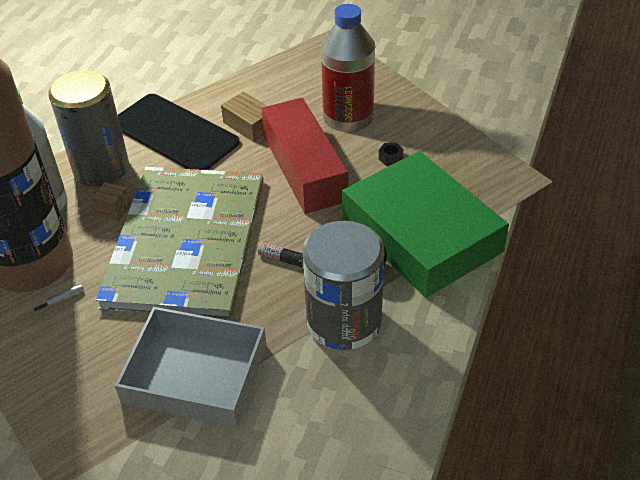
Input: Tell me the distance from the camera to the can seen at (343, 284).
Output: 761 mm
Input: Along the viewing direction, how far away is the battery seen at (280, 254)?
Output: 908 mm
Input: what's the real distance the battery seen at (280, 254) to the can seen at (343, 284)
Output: 161 mm
